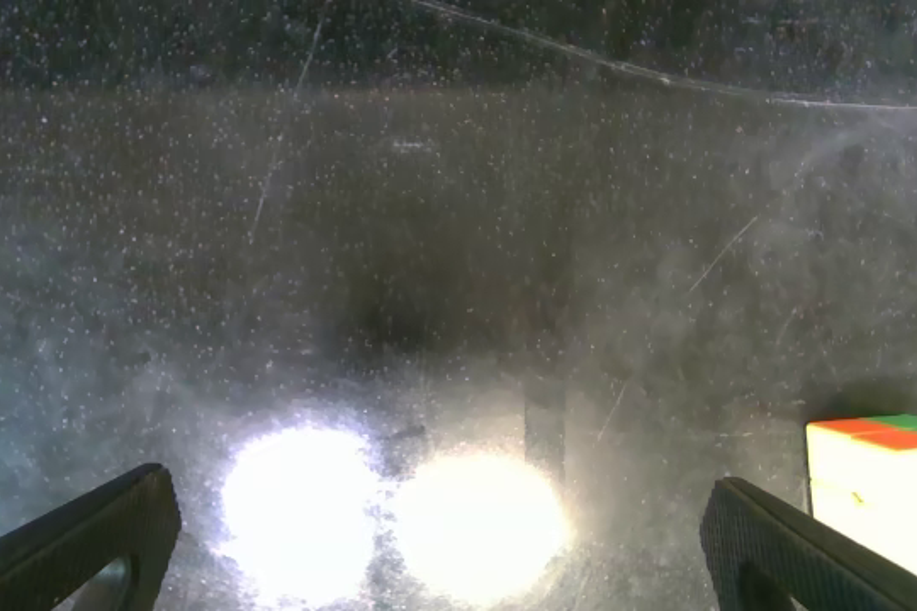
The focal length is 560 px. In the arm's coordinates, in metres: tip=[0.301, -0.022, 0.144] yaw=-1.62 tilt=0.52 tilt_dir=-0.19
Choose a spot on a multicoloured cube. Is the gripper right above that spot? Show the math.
Multicoloured cube: pixel (902, 489)
Spot straight below the gripper: (418, 388)
Gap right in the picture ≈ 0.177 m
Gap up in the picture ≈ -0.029 m
Picture right, in the arm's axes = (cos(yaw), sin(yaw)) = (cos(-1.62), sin(-1.62)) = (-0.049, -0.999)
Picture up, in the arm's axes = (-sin(yaw), cos(yaw)) = (0.999, -0.049)
Move = gap right · picture right + gap up · picture up = 0.177 · (-0.049, -0.999) + (-0.029) · (0.999, -0.049) = (-0.038, -0.175) m
New position = tip + move = (0.301, -0.022) + (-0.038, -0.175) = (0.263, -0.197) m
Length of the move = √((-0.038)² + (-0.175)²) = 0.179 m
Lined up (within 0.02 m)? 0.179 ≥ 0.02, so no
